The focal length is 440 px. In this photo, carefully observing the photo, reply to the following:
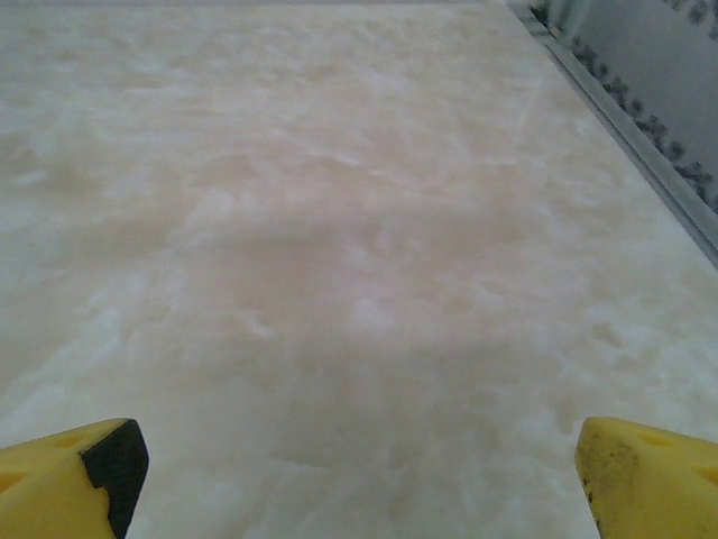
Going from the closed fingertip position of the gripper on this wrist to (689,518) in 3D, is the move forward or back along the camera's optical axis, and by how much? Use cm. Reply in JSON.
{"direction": "back", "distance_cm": 2.9}

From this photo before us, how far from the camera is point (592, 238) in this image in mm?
238

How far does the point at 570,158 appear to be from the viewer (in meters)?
0.279

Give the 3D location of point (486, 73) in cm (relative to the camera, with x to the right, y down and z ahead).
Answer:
(9.7, -15.3, 33.5)

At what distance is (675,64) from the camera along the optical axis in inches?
13.31

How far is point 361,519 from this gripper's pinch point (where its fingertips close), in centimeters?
7.6

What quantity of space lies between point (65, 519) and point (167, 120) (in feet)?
0.847

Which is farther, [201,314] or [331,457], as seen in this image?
[201,314]

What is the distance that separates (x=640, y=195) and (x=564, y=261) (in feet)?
0.268

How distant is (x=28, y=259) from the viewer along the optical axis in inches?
8.15

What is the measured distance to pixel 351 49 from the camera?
1.131 ft

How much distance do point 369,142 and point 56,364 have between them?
0.202m

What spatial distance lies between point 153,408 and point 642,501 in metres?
0.160

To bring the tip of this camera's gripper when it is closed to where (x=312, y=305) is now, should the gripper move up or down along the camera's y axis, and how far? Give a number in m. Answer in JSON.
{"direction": "up", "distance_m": 0.021}

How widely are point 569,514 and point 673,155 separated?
30.8cm

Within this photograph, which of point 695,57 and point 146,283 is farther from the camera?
point 695,57

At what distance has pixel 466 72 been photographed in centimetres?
33.4

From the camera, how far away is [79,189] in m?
0.236

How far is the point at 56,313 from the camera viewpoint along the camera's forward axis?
0.627ft

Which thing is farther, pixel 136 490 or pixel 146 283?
pixel 146 283

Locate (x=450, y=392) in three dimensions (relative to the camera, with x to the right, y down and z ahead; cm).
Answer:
(3.7, 4.8, 18.1)

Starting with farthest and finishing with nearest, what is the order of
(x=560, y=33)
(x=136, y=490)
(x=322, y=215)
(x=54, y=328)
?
1. (x=560, y=33)
2. (x=322, y=215)
3. (x=54, y=328)
4. (x=136, y=490)

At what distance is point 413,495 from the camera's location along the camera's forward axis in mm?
157

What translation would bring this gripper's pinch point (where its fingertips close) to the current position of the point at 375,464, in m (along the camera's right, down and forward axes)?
(0.005, 0.035, 0.069)

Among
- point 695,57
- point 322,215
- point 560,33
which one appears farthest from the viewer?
point 560,33

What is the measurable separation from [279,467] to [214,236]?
0.118 meters

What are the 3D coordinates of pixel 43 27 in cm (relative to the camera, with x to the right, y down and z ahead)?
(-24.4, -19.0, 33.7)
